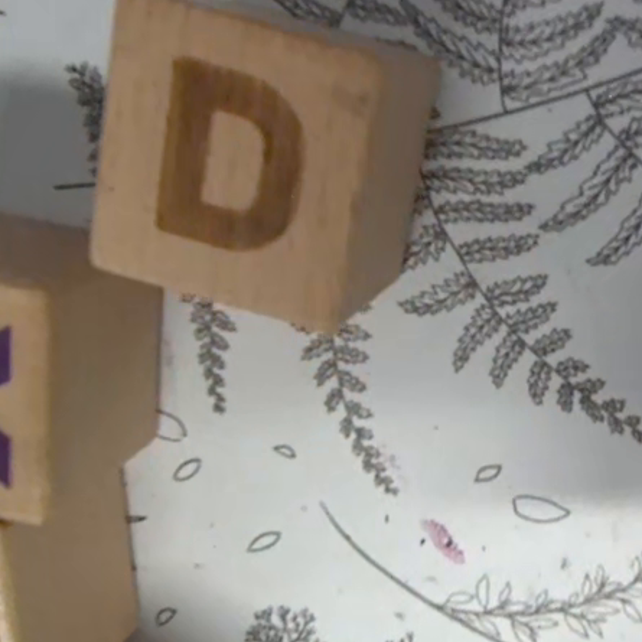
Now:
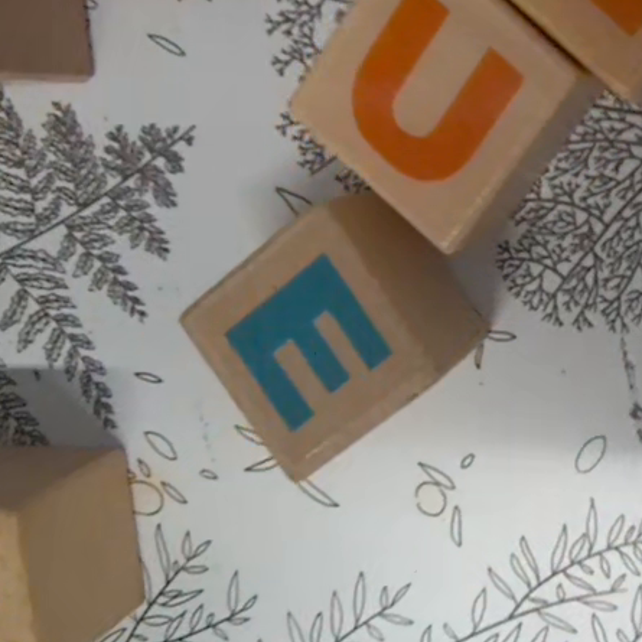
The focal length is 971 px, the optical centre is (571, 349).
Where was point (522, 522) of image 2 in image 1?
out of view
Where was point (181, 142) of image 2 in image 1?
out of view
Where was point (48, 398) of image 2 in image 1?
out of view
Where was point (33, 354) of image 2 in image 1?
out of view
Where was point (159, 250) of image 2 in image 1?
out of view
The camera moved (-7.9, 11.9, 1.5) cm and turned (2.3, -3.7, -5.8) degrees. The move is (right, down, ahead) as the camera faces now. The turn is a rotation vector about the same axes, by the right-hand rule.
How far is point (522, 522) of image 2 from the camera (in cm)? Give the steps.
Same point in image 1: out of view, so can't triangulate
Estimated depth ~ 17.2 cm
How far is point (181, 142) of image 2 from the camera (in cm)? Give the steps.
Same point in image 1: out of view, so can't triangulate
Estimated depth ~ 16.7 cm
